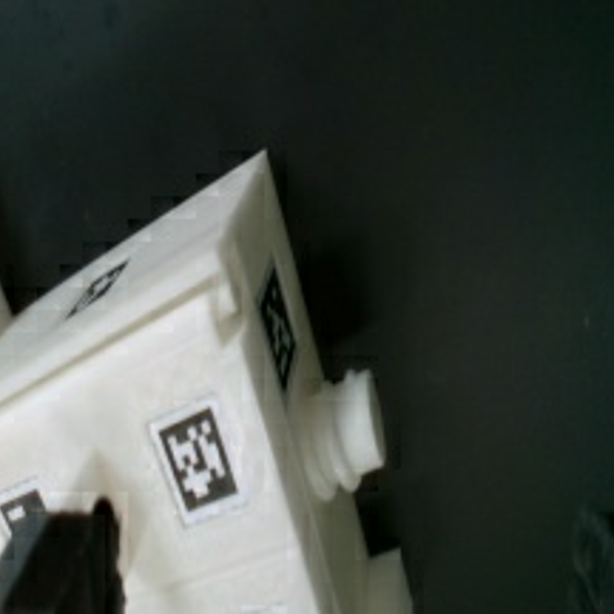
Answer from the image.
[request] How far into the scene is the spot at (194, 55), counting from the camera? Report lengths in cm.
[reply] 17.1 cm
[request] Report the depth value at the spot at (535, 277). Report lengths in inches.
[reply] 6.7 in
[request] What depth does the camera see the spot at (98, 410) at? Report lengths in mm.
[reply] 146 mm
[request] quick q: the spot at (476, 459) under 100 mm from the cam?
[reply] Nope
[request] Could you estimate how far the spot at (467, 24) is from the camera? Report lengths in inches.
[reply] 6.0 in
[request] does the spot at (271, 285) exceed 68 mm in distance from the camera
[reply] Yep
